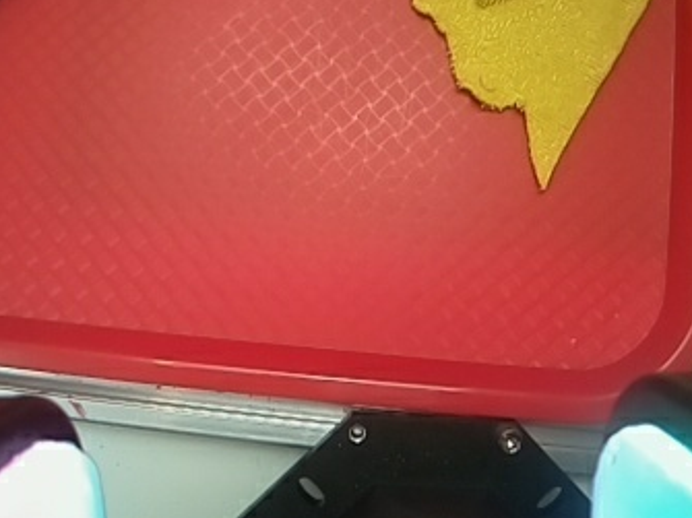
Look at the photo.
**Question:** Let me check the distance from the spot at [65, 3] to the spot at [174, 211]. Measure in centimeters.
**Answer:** It comes to 11.2 cm.

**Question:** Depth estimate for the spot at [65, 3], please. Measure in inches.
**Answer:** Roughly 11.9 in.

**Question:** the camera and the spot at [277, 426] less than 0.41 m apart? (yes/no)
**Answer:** Yes

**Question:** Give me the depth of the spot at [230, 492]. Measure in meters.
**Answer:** It's 0.309 m away.

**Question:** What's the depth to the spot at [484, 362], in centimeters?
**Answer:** The spot at [484, 362] sits about 30.4 cm away.

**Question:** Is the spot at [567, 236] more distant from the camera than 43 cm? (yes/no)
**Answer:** No

